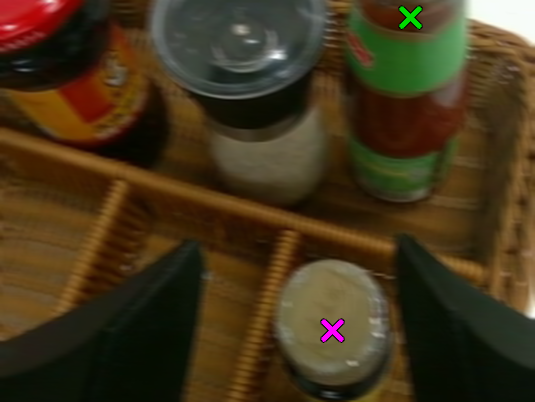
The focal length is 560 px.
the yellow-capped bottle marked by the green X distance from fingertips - 70 mm
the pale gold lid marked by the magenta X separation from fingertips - 25 mm
